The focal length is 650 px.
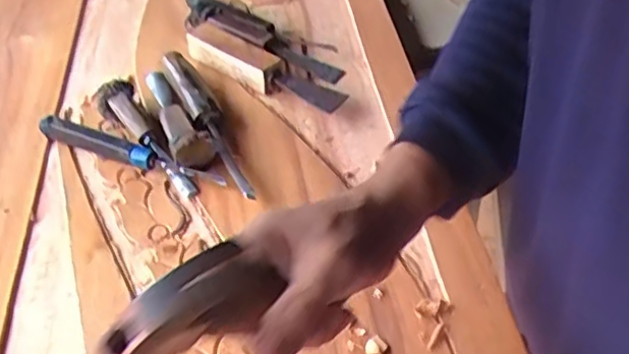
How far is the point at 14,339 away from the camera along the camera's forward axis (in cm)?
52.9

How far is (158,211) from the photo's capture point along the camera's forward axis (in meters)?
0.618

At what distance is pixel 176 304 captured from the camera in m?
0.304

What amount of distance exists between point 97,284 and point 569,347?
1.241 feet

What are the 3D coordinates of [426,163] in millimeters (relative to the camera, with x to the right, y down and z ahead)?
(72, -9, 411)

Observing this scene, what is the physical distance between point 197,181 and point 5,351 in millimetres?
223

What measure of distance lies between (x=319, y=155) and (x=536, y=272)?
0.285m

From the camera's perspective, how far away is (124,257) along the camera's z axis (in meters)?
0.577

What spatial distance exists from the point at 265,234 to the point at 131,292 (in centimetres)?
24.7

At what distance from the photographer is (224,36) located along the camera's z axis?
76.4 centimetres

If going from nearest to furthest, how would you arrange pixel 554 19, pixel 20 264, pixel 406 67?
pixel 554 19, pixel 20 264, pixel 406 67

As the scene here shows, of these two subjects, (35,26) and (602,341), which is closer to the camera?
(602,341)

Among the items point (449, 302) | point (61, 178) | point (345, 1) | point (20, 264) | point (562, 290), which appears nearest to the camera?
point (562, 290)

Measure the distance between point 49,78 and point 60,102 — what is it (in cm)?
6.8

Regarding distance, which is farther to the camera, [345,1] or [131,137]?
[345,1]

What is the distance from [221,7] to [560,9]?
562mm

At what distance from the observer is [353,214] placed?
378 millimetres

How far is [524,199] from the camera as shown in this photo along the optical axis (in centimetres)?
40.6

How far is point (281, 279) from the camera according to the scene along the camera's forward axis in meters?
0.357

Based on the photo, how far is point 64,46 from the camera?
2.733 ft

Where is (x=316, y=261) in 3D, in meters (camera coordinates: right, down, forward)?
(0.001, 0.047, 0.356)

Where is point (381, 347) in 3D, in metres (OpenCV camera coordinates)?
(0.050, 0.128, 0.486)

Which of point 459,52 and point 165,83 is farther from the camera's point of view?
point 165,83
